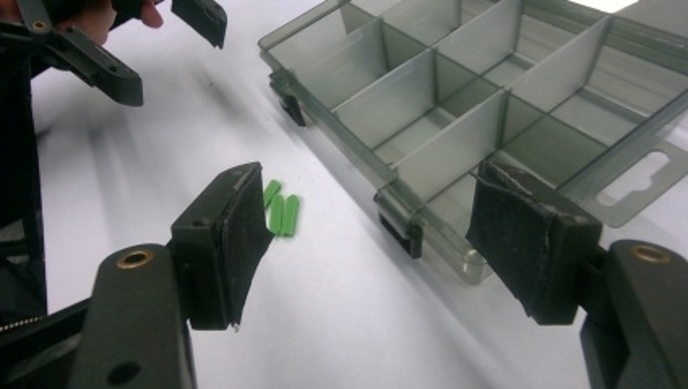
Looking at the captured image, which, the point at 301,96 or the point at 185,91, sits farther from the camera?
the point at 185,91

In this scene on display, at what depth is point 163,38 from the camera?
1.223 ft

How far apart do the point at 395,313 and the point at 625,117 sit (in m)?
0.152

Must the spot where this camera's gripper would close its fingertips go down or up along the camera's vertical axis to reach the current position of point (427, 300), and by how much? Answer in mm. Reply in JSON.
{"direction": "down", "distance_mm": 39}

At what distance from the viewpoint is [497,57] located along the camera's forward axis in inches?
8.43

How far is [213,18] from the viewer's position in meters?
0.212

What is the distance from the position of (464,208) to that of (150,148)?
23.3 centimetres

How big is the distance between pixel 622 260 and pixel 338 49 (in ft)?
0.598

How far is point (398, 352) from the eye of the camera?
0.143 m

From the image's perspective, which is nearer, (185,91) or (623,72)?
(623,72)

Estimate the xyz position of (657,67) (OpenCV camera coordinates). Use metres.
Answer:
(0.142, -0.058, 0.159)

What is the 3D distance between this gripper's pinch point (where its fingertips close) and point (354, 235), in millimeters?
67

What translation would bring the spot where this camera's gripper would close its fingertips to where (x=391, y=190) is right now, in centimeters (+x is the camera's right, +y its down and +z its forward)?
(1.2, -0.8, 3.7)

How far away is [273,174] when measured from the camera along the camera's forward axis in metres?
0.218

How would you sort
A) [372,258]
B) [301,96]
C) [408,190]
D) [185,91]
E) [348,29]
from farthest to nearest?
[185,91] → [348,29] → [301,96] → [372,258] → [408,190]

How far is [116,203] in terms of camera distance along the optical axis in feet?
0.801

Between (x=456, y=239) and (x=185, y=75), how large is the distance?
0.953 feet

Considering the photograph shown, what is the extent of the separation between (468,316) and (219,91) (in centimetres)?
24.7

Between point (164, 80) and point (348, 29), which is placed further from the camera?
point (164, 80)

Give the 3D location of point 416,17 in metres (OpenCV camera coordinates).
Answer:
(0.046, -0.112, 0.222)

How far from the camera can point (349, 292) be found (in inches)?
6.38

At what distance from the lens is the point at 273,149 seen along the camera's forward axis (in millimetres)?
229

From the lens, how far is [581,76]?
0.604 feet

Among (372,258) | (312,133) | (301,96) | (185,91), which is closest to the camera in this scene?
(372,258)

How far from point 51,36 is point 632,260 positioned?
23.2 centimetres

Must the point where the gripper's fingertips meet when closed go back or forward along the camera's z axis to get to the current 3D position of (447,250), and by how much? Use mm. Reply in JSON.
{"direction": "forward", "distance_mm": 27}

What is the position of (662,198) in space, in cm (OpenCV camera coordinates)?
(13.9, 0.2, 15.2)
